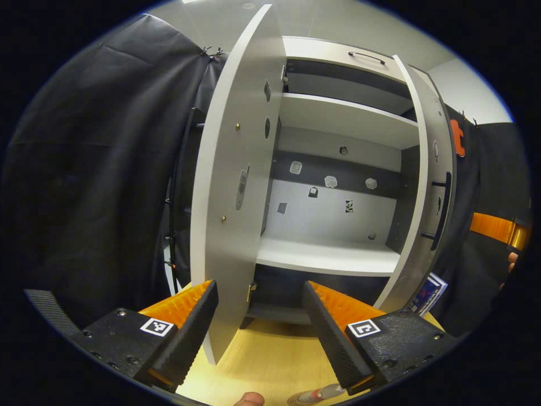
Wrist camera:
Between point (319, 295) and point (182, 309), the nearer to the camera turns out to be point (182, 309).
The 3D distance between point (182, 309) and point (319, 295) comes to 0.095 m.
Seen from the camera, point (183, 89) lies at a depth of 0.580 m.
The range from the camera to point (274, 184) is 0.642 m.
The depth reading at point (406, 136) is 0.411 m.
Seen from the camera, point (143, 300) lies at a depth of 0.546 m.
